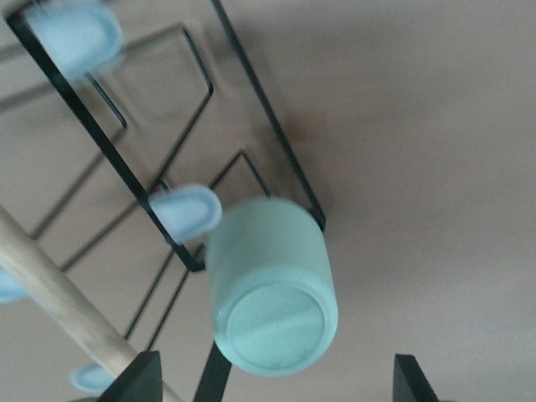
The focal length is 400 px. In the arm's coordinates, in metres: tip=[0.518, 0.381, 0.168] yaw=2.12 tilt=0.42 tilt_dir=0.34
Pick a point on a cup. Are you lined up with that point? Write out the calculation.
Cup: pixel (272, 288)
Spot straight below the gripper: (292, 295)
Gap right in the image ~ -0.010 m
Gap up in the image ~ 0.005 m
Image right, in the arm's axes = (cos(yaw), sin(yaw)) = (cos(2.12), sin(2.12)) = (-0.522, 0.853)
Image up, in the arm's axes = (-sin(yaw), cos(yaw)) = (-0.853, -0.522)
Move = gap right * image right + gap up * image up = -0.010 * (-0.522, 0.853) + 0.005 * (-0.853, -0.522) = (0.001, -0.011) m
Goal = tip + move = (0.518, 0.381) + (0.001, -0.011) = (0.519, 0.370) m
Length of the move = sqrt(0.001**2 + (-0.011)**2) = 0.011 m
Lined up (within 0.02 m)? 0.011 < 0.02, so yes
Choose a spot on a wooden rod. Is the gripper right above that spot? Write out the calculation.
Wooden rod: pixel (71, 299)
Spot straight below the gripper: (292, 295)
Gap right in the image ~ -0.081 m
Gap up in the image ~ 0.030 m
Image right, in the arm's axes = (cos(yaw), sin(yaw)) = (cos(2.12), sin(2.12)) = (-0.522, 0.853)
Image up, in the arm's axes = (-sin(yaw), cos(yaw)) = (-0.853, -0.522)
Move = gap right * image right + gap up * image up = -0.081 * (-0.522, 0.853) + 0.030 * (-0.853, -0.522) = (0.017, -0.085) m
Goal = tip + move = (0.518, 0.381) + (0.017, -0.085) = (0.535, 0.296) m
Length of the move = sqrt(0.017**2 + (-0.085)**2) = 0.087 m
Lined up (within 0.02 m)? 0.087 >= 0.02, so no
